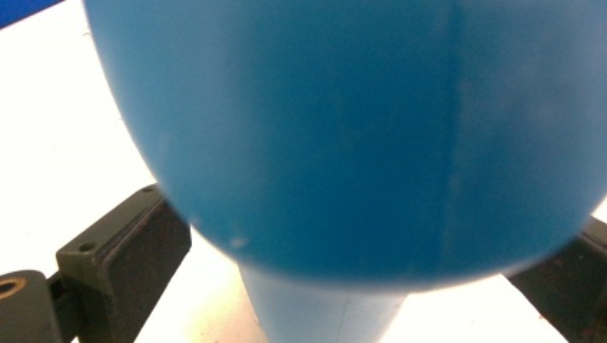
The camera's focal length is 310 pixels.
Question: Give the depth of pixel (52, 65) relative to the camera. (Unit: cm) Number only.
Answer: 26.6

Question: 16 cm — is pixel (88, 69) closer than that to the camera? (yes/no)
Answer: no

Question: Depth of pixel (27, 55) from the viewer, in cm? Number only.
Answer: 27.4

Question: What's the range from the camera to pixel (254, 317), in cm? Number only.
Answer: 15.0

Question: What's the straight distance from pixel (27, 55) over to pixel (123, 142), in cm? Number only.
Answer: 15.7

